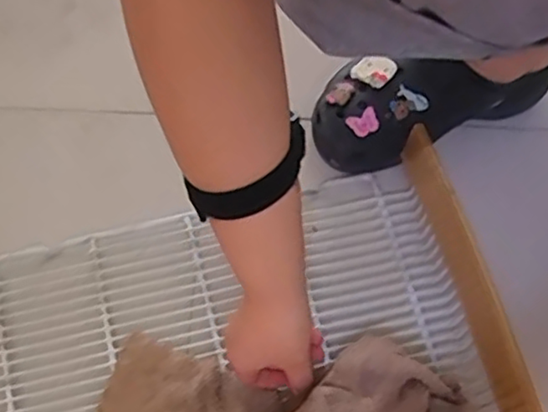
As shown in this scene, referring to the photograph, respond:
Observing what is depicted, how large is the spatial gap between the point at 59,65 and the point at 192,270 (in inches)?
11.10

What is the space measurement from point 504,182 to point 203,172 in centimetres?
41.1

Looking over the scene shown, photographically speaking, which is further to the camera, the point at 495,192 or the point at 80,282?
the point at 495,192

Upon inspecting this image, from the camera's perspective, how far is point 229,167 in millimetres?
369

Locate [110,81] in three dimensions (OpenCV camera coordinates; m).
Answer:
(-0.173, -0.123, 0.688)

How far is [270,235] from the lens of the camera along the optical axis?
16.42 inches

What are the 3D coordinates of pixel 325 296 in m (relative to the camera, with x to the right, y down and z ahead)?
(0.046, 0.085, 0.567)

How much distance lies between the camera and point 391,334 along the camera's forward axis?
1.791ft

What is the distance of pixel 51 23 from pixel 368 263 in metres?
0.427

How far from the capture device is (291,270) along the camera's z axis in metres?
0.429

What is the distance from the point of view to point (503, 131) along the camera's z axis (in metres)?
0.668

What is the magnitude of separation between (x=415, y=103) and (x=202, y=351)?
0.287 meters

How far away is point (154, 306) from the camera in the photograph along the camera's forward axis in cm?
55.4

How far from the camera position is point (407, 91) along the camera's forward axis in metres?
0.591

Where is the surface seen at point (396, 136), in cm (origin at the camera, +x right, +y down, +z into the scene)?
(11.2, -5.9, 61.6)

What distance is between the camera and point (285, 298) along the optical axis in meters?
0.434

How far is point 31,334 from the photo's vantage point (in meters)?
0.536

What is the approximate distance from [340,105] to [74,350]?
32.2cm

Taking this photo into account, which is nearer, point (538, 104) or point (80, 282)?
point (80, 282)

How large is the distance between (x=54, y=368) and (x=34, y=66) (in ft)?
1.098
